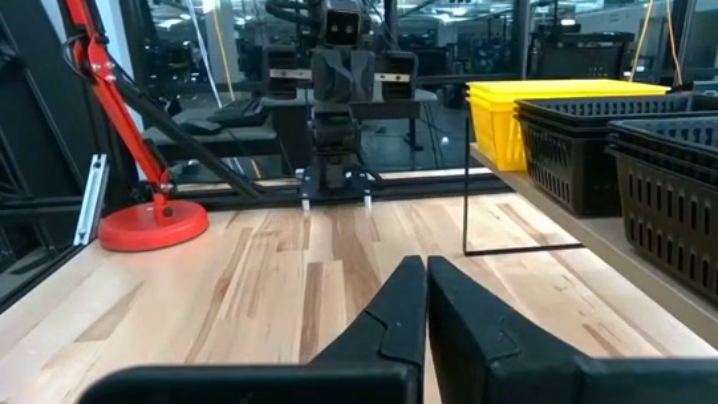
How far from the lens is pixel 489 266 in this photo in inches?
20.56

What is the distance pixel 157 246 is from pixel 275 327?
28.2cm

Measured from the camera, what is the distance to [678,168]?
17.4cm

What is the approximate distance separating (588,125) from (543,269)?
304mm

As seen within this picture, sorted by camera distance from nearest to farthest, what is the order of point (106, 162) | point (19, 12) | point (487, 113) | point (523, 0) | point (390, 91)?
point (487, 113) < point (390, 91) < point (106, 162) < point (19, 12) < point (523, 0)

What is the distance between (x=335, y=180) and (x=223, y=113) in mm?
764

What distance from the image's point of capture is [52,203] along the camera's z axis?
2.633 feet

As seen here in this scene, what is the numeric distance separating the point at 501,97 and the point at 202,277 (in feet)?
1.316

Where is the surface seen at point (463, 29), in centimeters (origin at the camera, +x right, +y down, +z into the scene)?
(88.4, -144.2, 353.8)

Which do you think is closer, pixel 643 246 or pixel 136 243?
pixel 643 246

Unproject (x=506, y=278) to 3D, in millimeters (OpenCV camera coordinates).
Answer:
(173, 89, 492)

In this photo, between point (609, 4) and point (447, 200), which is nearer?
point (447, 200)

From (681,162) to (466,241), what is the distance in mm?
425

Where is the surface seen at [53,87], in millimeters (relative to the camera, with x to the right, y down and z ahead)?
(-1895, -716, 2783)

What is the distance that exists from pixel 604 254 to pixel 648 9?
4.248m

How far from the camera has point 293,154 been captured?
1.157 meters

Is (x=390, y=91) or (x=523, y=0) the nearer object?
(x=390, y=91)

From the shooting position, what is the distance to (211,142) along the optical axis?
3.838 ft

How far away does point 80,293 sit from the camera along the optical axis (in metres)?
0.514

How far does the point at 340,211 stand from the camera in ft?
2.376

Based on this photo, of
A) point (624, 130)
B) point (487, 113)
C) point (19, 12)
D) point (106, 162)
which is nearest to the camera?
point (624, 130)

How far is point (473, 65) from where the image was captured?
3.606m

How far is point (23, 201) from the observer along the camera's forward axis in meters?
0.802
